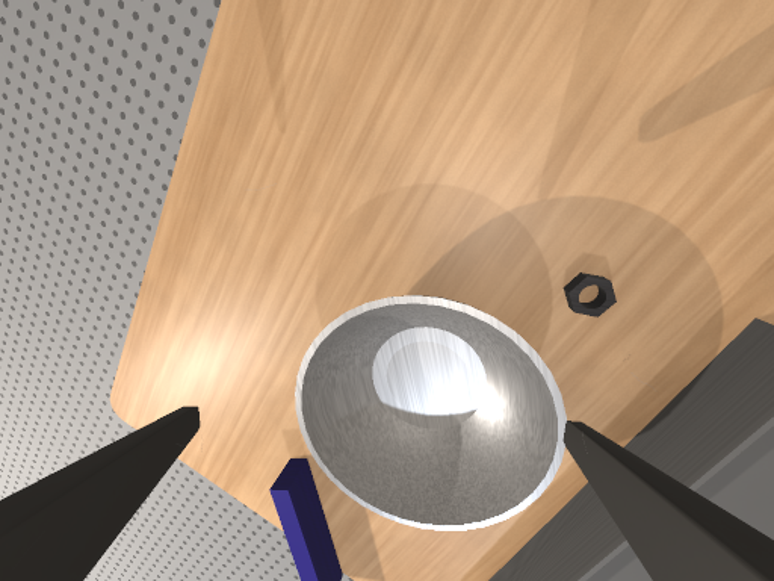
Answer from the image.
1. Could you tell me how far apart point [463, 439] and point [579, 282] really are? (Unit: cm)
9.5
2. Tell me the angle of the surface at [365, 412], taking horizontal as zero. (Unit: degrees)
44
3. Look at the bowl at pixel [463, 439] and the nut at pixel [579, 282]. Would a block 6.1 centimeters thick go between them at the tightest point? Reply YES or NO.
NO
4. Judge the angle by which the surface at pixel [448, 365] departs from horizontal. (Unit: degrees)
0
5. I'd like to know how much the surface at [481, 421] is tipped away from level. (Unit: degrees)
38
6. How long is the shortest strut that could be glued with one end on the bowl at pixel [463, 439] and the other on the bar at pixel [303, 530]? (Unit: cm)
4.8
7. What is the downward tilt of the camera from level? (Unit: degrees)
70
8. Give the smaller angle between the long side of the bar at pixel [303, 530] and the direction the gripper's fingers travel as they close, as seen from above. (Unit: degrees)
76
